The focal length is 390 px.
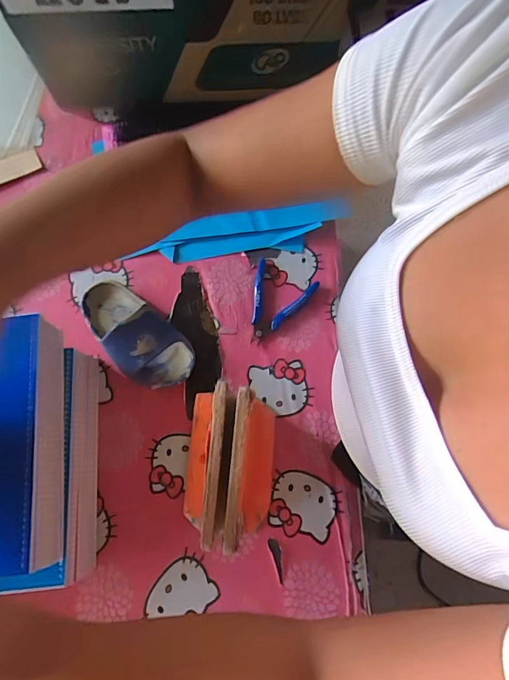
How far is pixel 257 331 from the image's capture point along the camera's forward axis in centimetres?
52.9

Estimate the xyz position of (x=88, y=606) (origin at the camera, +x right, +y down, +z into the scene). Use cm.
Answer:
(-18.8, 30.1, 44.6)

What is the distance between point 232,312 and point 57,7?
0.446 metres

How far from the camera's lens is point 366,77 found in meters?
0.216

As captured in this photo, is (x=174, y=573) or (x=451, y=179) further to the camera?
(x=174, y=573)

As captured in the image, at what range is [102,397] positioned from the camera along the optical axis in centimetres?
51.1

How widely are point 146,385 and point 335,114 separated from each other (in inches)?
14.85

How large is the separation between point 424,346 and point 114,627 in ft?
0.909

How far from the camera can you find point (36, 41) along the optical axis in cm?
54.8

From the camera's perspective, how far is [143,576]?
452mm

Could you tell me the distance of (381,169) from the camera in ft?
0.783

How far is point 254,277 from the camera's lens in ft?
1.830

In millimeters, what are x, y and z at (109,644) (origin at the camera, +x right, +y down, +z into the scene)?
(-94, 198, 256)

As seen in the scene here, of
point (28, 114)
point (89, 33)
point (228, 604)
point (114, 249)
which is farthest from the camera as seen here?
point (28, 114)

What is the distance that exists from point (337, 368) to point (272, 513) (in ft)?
0.663

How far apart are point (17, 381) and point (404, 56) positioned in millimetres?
414

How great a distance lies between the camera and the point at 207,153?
0.294 meters

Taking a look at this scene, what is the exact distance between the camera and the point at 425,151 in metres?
0.206

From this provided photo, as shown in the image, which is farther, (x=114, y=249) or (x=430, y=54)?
(x=114, y=249)

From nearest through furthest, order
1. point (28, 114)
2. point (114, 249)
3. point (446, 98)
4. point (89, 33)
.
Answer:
point (446, 98), point (114, 249), point (89, 33), point (28, 114)

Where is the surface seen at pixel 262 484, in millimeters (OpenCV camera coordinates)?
(10, 177, 481)

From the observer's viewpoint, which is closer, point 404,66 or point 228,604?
point 404,66

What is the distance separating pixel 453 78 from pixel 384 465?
0.225 m
